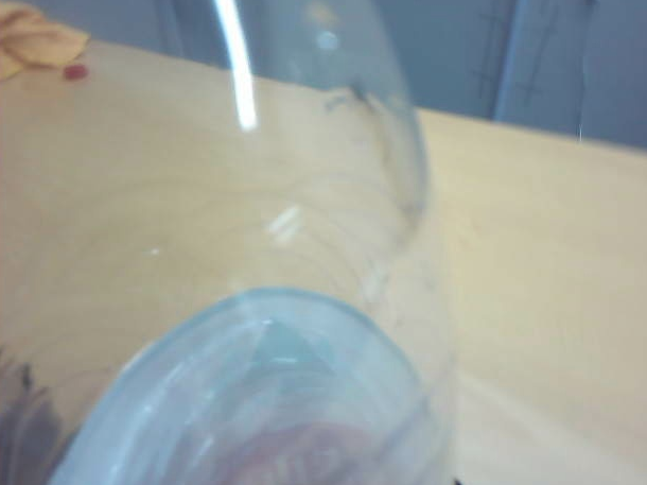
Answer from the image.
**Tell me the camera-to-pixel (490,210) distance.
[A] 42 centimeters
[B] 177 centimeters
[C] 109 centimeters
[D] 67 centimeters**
A

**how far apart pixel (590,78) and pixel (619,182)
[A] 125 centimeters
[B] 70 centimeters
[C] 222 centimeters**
A

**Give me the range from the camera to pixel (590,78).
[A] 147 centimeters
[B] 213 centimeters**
A

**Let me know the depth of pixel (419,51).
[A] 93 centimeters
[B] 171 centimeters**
B

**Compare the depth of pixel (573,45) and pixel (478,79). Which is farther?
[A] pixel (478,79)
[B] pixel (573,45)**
A

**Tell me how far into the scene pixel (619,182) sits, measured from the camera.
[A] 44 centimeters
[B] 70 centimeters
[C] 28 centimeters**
A

